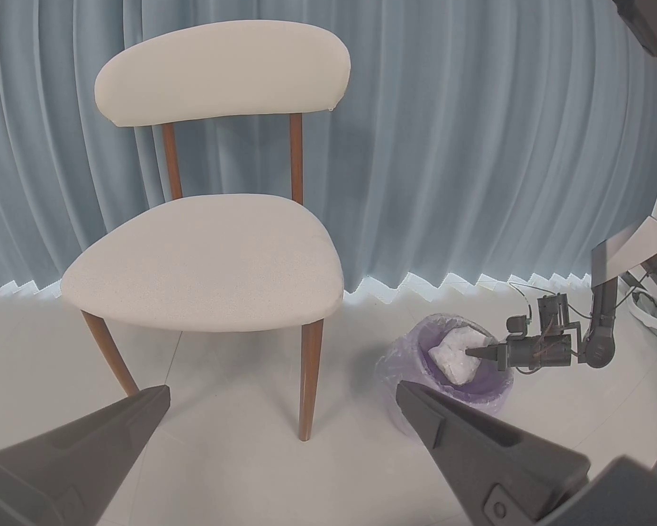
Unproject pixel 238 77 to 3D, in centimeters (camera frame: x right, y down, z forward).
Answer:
(-14.3, -33.0, 34.7)

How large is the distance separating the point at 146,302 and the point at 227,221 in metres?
0.206

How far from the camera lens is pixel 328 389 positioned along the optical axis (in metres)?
0.615

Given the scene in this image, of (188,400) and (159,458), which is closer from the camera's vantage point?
(159,458)

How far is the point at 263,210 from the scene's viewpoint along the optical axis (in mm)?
434

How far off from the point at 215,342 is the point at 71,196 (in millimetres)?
675

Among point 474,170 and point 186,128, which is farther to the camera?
point 474,170

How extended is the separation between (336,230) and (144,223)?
584mm

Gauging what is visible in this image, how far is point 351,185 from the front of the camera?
71.3 centimetres

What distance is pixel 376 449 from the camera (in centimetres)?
49.7

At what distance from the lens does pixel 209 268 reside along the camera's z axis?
27.8 cm

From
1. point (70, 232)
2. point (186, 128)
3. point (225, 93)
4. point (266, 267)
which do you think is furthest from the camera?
point (70, 232)

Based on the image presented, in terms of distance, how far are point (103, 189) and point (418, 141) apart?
3.107 ft

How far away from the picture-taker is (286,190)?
71.8cm

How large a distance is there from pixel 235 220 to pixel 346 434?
54.4 cm

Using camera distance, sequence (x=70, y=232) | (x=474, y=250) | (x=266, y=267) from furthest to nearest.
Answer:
(x=474, y=250), (x=70, y=232), (x=266, y=267)

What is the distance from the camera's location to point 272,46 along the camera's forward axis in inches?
12.64

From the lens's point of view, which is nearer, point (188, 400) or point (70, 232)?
point (188, 400)

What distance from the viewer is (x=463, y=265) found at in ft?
3.412

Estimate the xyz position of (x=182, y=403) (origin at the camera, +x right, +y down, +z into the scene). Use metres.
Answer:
(-0.363, 0.367, 0.501)

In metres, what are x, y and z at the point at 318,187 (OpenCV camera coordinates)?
(-0.026, -0.230, 0.739)

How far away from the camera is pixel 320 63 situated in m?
0.346

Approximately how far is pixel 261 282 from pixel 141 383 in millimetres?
587
